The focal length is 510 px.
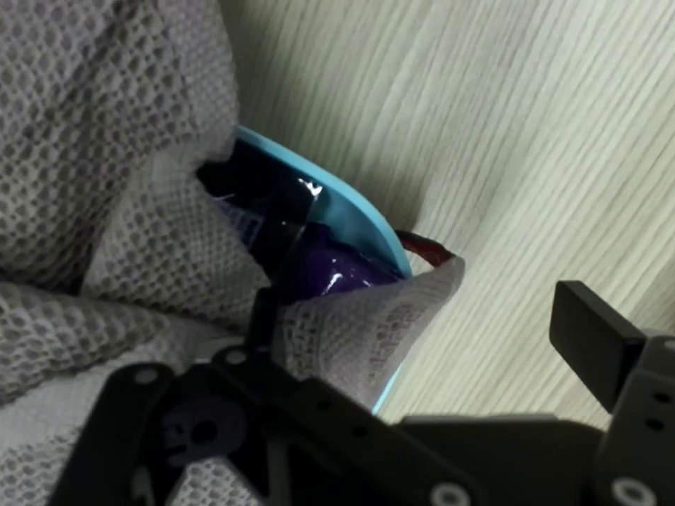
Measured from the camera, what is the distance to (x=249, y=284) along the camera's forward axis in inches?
6.35

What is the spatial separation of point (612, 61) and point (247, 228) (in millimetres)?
140

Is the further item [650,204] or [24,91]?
[650,204]

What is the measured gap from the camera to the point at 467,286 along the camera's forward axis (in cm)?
21.9

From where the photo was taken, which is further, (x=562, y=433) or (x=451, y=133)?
(x=451, y=133)

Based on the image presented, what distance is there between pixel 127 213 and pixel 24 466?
7.7 centimetres

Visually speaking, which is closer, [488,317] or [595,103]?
[595,103]

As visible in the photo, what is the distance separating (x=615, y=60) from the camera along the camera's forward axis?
18.3 cm

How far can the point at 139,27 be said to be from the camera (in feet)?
0.463

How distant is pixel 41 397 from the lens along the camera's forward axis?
14.5 cm

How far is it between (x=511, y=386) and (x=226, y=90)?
7.30 inches

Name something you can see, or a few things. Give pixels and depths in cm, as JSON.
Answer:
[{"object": "blue dish", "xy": [352, 204], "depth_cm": 17.1}]

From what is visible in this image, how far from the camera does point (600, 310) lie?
0.138 metres

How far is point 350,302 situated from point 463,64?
9.2cm

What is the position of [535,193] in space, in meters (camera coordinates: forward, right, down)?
(0.202, 0.077, -0.023)

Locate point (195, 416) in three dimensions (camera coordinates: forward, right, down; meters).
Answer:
(0.103, -0.029, 0.033)

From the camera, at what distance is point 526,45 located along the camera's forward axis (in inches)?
7.01

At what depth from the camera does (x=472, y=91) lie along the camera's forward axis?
18.3 centimetres
